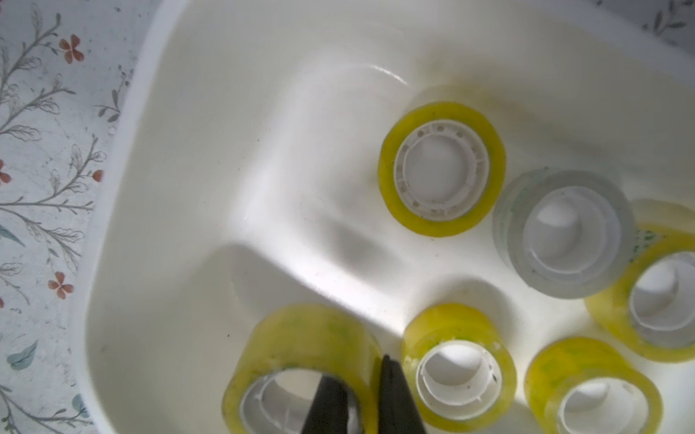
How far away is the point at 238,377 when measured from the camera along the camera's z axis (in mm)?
86

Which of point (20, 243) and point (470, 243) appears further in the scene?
point (20, 243)

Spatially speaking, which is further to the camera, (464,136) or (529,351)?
(529,351)

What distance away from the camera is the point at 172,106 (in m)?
0.08

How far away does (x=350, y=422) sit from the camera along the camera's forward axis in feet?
0.28

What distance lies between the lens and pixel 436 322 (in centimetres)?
13.6

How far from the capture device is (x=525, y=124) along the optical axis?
120 mm

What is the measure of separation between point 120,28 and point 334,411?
17.3 cm

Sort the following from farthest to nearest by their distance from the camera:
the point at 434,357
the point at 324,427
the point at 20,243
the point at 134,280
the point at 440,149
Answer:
the point at 20,243, the point at 434,357, the point at 440,149, the point at 134,280, the point at 324,427

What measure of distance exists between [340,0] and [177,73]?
48mm

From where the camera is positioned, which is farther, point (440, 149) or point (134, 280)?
point (440, 149)

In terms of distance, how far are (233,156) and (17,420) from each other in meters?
0.22

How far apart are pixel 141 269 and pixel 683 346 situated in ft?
0.66

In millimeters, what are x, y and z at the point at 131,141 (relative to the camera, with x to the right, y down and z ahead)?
(-54, -18, 80)

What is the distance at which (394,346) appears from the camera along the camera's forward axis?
0.15 metres

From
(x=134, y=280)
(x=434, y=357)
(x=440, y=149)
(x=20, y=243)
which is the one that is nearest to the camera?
(x=134, y=280)

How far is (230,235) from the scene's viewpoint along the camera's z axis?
0.479 ft

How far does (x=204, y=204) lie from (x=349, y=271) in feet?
0.22

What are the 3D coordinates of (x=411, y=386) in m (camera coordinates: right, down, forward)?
(0.029, 0.071, 0.136)

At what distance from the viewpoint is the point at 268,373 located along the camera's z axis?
3.25 inches

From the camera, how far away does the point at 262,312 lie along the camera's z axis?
155 millimetres

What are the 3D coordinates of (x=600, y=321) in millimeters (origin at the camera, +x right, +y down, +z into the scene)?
(109, 42, 123)
